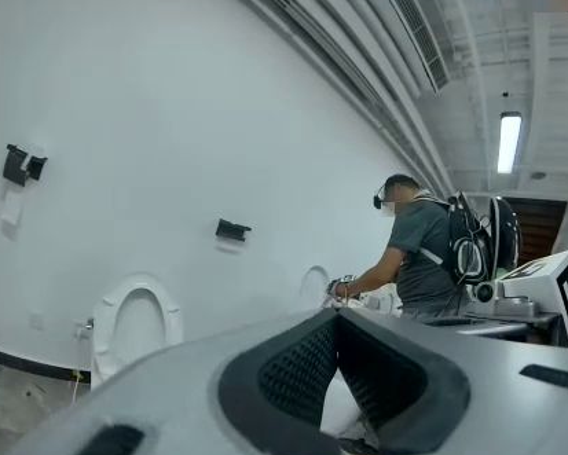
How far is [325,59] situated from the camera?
53.91 inches

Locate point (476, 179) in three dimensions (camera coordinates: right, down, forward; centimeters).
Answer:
(314.5, -76.0, 244.5)

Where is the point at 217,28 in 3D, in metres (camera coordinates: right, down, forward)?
(-0.485, -1.203, 0.976)

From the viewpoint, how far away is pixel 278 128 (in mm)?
1356

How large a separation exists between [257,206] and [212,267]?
464mm

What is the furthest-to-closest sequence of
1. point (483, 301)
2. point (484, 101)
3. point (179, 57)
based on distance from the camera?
point (484, 101), point (179, 57), point (483, 301)

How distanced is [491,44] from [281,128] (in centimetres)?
181.0

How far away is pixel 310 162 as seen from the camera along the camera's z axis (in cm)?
155.2

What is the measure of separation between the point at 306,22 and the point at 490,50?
149.4cm

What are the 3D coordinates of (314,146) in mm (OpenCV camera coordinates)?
(223, -642, 1554)

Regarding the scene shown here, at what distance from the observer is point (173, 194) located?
1079 mm

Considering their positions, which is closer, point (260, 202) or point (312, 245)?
point (260, 202)

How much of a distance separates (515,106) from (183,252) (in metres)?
3.022

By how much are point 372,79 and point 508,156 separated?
5.770 ft

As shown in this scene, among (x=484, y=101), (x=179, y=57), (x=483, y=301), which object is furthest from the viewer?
(x=484, y=101)

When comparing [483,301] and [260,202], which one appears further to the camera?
[260,202]

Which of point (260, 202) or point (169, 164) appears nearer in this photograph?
point (169, 164)

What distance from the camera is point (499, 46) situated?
26.14 inches

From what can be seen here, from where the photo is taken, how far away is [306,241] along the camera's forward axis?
1.631 m

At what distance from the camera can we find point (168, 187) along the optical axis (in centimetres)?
105.8

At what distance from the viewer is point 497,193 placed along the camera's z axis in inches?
89.76

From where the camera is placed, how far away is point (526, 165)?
144.8cm

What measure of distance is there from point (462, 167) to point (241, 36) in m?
3.334
